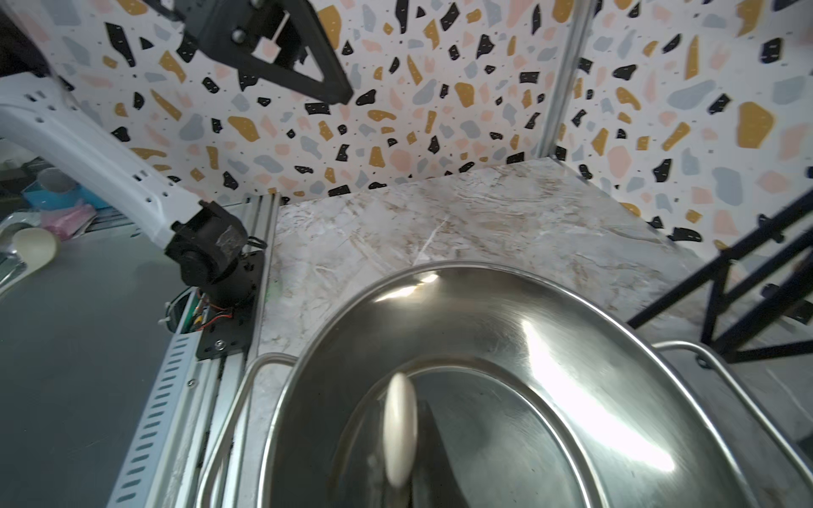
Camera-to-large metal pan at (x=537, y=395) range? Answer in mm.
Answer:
280 mm
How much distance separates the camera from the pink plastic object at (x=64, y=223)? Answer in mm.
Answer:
609 mm
